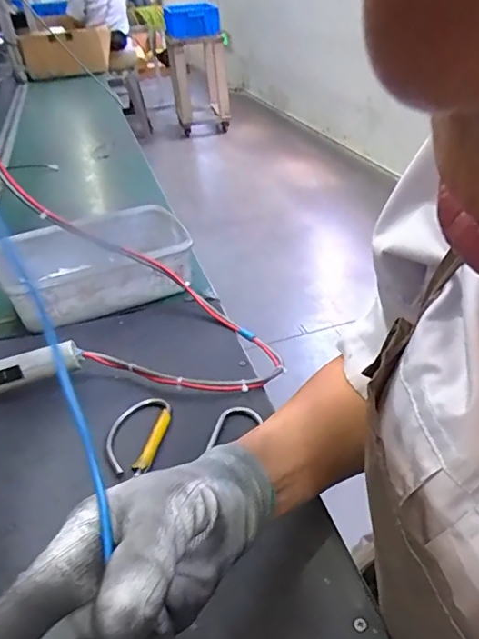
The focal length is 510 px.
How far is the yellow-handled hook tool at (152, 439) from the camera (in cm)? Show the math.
Edges: (154, 398), (117, 477)
Actual size parallel to the image plane ≈ 7.6 cm
Size in the image = √((154 − 117)² + (477 − 398)²) = 87 px
Depth = focal length × actual size / size in the image = 510 × 7.6 / 87 = 44.6 cm
